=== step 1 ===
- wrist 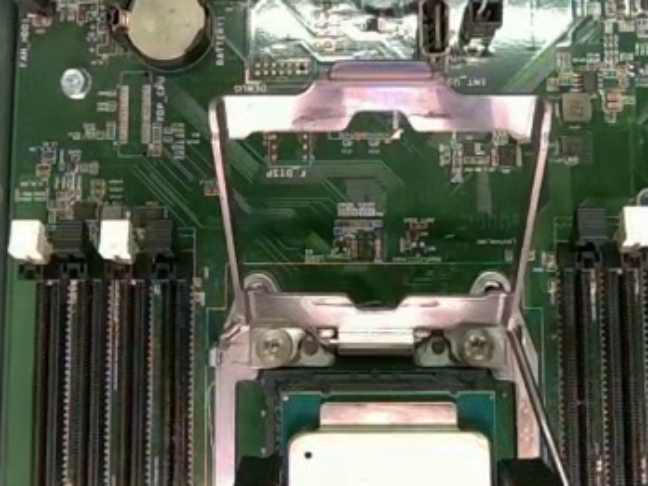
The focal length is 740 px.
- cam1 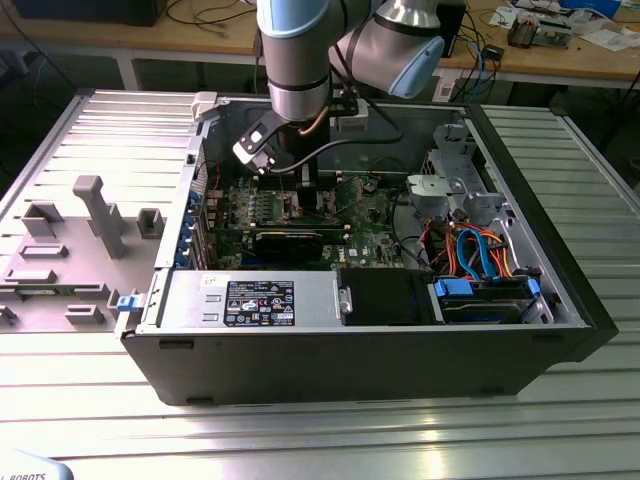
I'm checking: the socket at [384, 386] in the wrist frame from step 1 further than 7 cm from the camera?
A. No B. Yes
B
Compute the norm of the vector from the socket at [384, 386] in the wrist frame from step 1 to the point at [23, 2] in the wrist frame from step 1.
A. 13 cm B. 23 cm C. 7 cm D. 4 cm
A
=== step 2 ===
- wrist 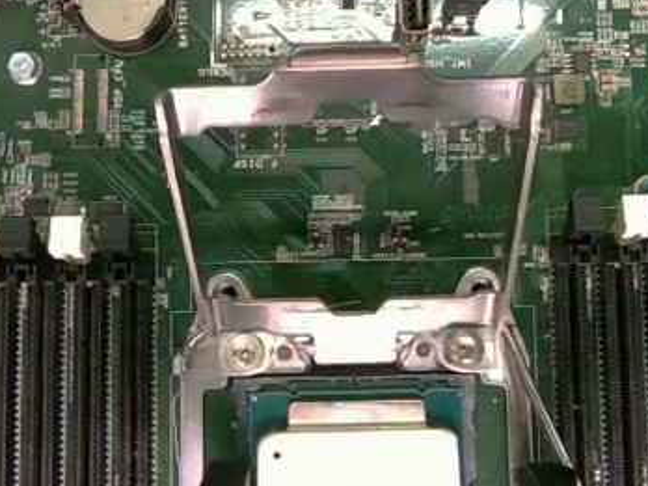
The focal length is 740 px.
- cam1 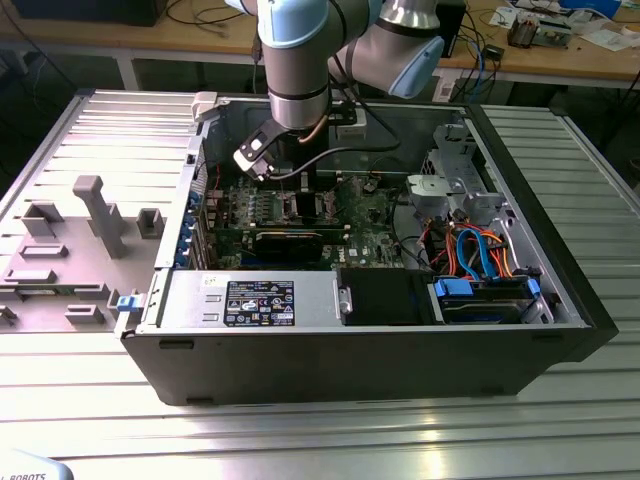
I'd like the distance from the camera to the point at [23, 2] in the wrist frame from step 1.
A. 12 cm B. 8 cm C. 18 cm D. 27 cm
C
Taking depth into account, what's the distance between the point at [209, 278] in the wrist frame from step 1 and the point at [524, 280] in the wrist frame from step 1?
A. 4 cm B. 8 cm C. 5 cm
B
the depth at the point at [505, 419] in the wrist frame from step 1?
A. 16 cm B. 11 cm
A
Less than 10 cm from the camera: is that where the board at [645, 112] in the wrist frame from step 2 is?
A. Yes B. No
B
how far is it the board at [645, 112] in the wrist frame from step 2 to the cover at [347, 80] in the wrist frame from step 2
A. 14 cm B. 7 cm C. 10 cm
B
